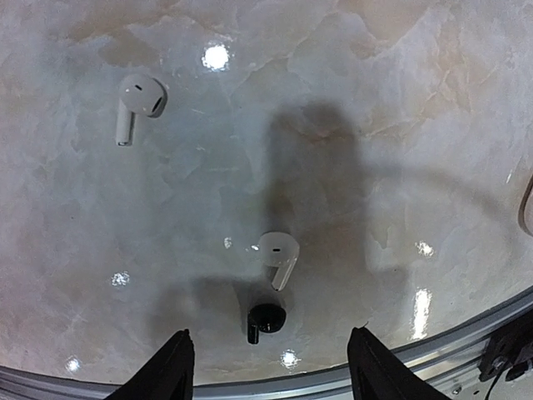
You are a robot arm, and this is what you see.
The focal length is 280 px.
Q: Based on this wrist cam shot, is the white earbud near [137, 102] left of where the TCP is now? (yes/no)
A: yes
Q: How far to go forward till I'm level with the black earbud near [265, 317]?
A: roughly 1.3 inches
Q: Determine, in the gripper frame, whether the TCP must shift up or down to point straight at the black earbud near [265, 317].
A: down
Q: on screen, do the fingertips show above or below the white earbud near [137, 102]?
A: below
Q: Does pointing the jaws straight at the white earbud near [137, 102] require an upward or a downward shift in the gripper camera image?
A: up
